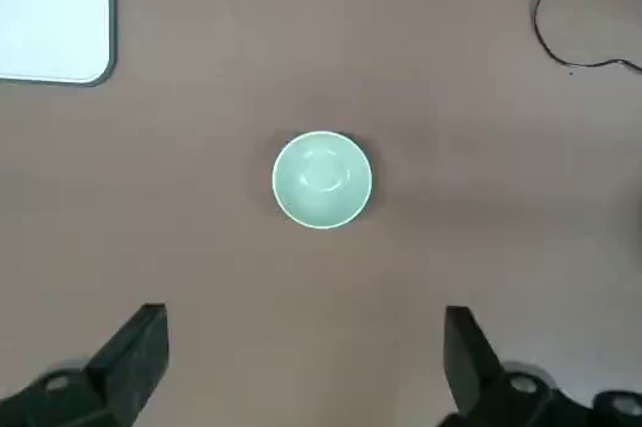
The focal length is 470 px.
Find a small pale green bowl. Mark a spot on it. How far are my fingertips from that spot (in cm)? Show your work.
Where the fingertips would meet: at (309, 313), depth ≈ 15.6 cm
Small pale green bowl: at (322, 173), depth ≈ 60.6 cm
Ahead = object depth − fingertip depth = 60.6 − 15.6 = 45.0 cm
Right of the fingertips ≈ -0.6 cm
Down from the fingertips ≈ -3.5 cm
Distance = √(ahead² + right² + down²) = √(45.0² + (-0.6)² + (-3.5)²) = 45.1 cm
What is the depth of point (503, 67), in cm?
59.5
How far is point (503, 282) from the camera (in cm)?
63.6
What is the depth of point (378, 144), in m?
0.61
